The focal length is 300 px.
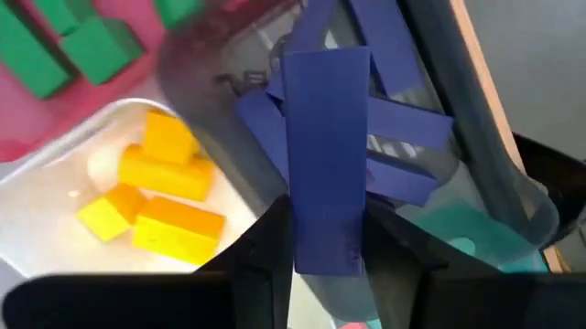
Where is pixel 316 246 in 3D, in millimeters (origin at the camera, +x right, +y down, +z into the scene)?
(8, 27, 99)

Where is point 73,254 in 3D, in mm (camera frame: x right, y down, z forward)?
(-147, 60, 197)

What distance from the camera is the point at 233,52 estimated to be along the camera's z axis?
0.204 m

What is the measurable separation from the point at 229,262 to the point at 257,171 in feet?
0.389

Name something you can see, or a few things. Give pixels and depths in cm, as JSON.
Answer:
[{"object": "purple bar block", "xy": [325, 137], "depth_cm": 8.7}]

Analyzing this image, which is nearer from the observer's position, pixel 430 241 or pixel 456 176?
pixel 430 241

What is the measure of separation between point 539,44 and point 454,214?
139mm

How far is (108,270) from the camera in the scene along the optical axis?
0.698 feet

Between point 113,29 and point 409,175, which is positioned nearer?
point 113,29

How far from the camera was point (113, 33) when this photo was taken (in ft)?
0.581

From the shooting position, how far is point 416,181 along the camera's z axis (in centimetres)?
22.0

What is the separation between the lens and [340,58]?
0.080 metres

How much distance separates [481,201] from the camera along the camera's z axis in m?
0.229

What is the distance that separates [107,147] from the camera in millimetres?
217

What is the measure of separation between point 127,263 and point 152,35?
170 millimetres

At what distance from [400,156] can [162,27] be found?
192 millimetres

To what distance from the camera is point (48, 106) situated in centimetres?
21.9

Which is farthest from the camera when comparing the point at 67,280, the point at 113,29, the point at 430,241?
the point at 113,29
